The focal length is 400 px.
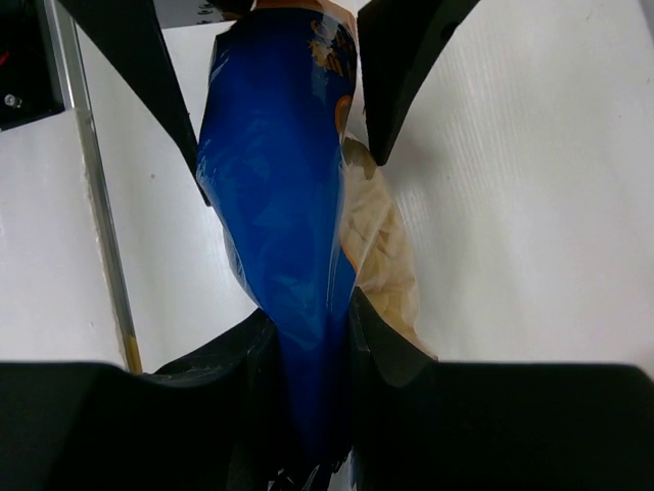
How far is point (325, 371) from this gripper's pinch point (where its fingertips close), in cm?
4.3

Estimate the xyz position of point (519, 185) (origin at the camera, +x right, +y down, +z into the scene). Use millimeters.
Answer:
(141, -44, 306)

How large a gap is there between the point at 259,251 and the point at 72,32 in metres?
0.376

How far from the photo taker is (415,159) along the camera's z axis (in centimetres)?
31.7

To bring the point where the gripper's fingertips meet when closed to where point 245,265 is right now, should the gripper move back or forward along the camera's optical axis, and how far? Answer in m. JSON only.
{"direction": "back", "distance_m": 0.033}

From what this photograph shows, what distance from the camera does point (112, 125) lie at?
13.87 inches

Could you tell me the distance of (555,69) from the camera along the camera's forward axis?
30.3 cm

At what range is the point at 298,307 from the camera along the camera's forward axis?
0.364 ft

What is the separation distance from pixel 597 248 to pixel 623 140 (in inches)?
3.25

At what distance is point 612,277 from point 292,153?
28.2cm

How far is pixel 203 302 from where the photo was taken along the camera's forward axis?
339 millimetres

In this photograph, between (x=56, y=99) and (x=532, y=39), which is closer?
(x=532, y=39)

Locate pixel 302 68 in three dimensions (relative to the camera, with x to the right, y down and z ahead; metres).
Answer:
(-0.013, -0.069, 0.159)

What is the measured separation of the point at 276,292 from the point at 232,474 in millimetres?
50

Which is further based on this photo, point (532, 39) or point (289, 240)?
point (532, 39)

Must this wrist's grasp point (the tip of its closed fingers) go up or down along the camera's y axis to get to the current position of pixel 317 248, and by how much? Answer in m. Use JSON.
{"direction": "up", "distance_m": 0.017}

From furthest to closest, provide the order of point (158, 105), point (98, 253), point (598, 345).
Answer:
point (98, 253), point (598, 345), point (158, 105)

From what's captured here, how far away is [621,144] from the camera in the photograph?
297 mm

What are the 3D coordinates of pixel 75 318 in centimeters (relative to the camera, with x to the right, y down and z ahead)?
(-23.0, 6.7, 35.0)

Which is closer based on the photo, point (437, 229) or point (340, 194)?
point (340, 194)

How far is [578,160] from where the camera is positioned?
30.1 cm

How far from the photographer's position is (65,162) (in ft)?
1.161

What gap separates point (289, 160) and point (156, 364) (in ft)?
0.945

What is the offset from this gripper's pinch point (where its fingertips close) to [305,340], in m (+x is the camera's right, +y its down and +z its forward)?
(-0.003, 0.007, -0.041)

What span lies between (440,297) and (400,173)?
0.102m

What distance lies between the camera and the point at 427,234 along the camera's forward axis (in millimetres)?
315

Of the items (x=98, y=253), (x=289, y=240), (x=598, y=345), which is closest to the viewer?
(x=289, y=240)
